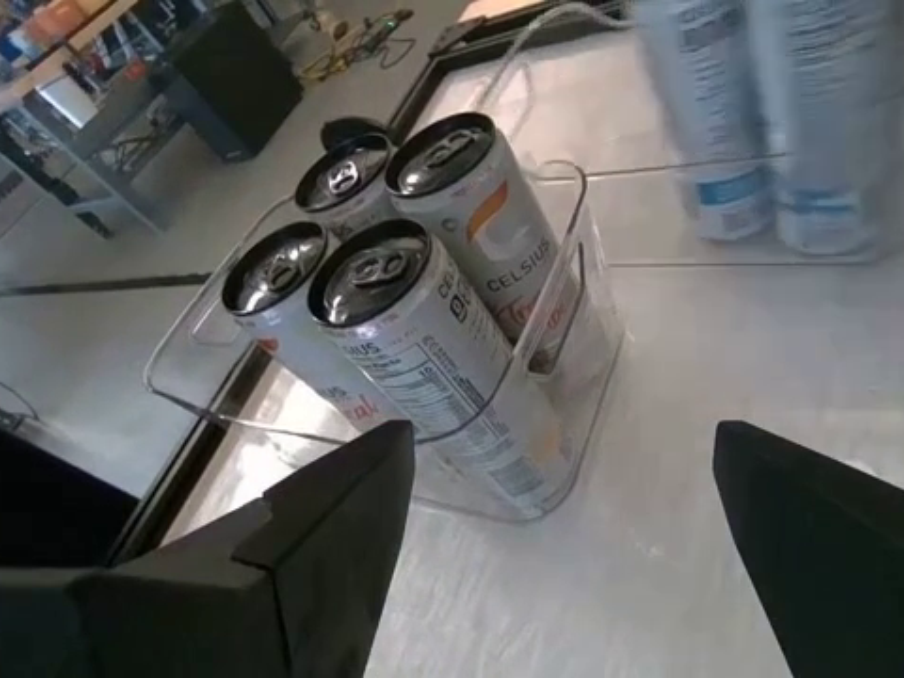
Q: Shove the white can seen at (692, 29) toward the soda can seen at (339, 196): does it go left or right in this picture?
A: left
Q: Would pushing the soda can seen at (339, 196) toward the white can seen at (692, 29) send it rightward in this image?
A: yes
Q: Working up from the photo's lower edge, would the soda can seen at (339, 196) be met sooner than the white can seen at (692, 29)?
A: yes
